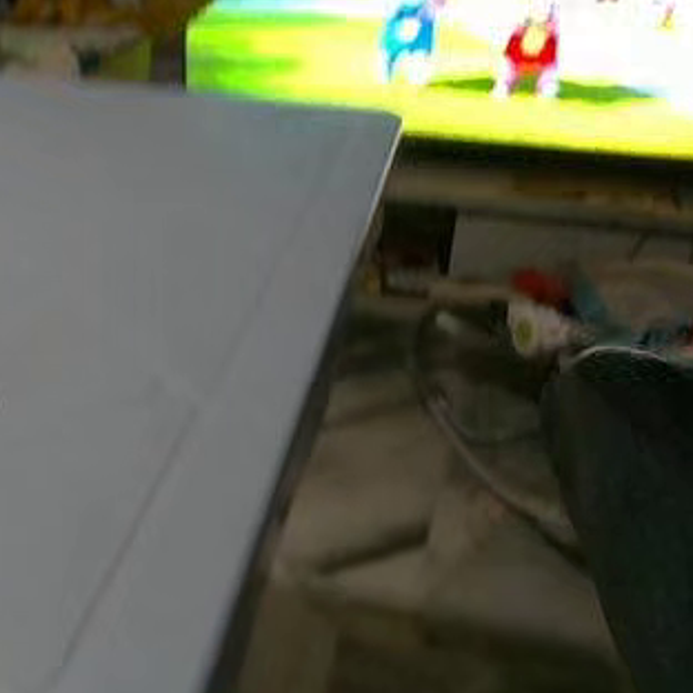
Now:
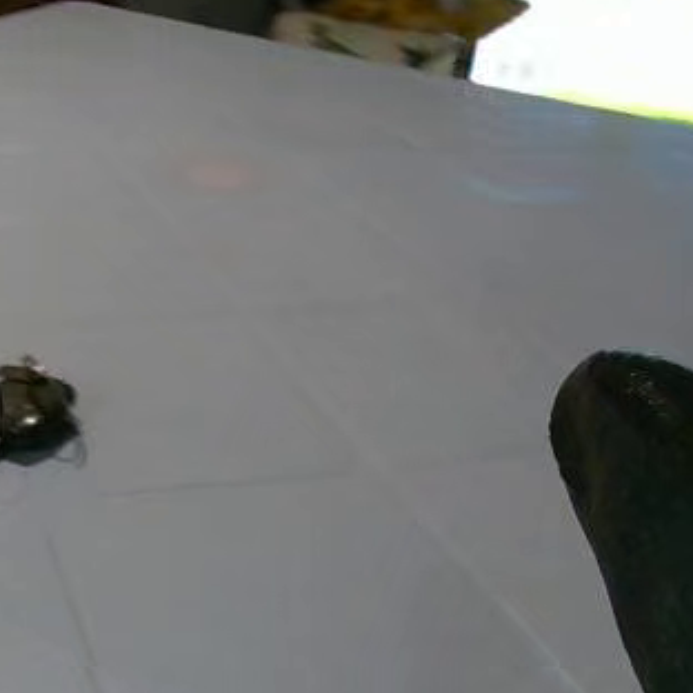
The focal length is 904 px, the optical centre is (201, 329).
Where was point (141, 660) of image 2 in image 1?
out of view
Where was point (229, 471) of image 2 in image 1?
out of view
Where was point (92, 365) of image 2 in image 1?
out of view
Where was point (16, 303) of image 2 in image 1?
out of view
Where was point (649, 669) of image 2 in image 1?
on the gripper
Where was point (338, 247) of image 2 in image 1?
out of view
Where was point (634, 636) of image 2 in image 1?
on the gripper
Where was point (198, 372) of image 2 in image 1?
out of view
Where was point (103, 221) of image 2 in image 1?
out of view
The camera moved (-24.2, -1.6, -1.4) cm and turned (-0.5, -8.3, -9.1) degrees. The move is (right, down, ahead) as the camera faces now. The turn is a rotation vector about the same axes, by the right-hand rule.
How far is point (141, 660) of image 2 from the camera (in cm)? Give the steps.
Match in image 1: out of view, so can't triangulate
Depth by eye ≈ 23.5 cm
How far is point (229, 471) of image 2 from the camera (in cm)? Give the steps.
Match in image 1: out of view, so can't triangulate
Depth by eye ≈ 30.6 cm
